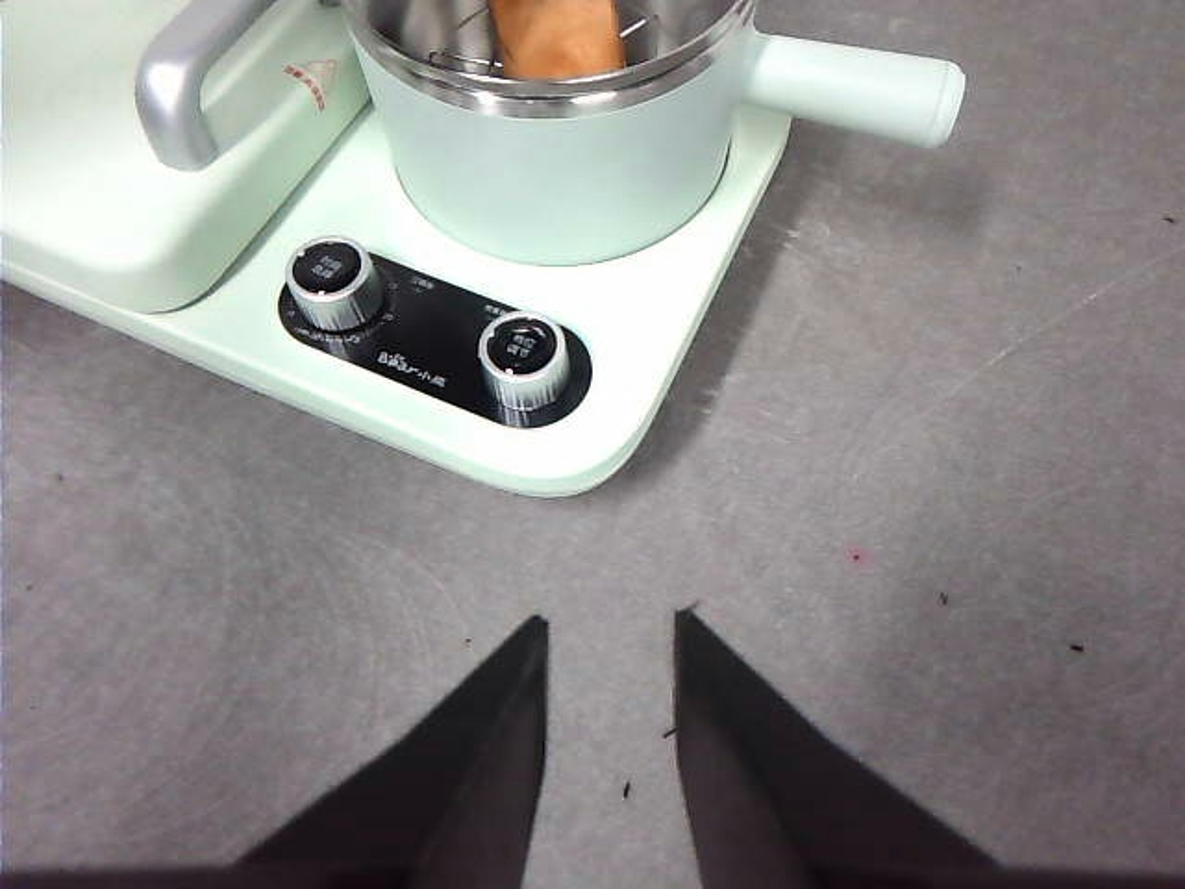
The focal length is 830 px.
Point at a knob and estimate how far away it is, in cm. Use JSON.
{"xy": [336, 286], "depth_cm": 32.4}
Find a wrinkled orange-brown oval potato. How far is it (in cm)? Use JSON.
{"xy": [552, 37], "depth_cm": 31.3}
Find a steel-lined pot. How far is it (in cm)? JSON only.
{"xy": [537, 171], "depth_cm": 30.7}
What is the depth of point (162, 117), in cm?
31.4
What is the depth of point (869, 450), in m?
0.373
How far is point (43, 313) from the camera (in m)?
0.410
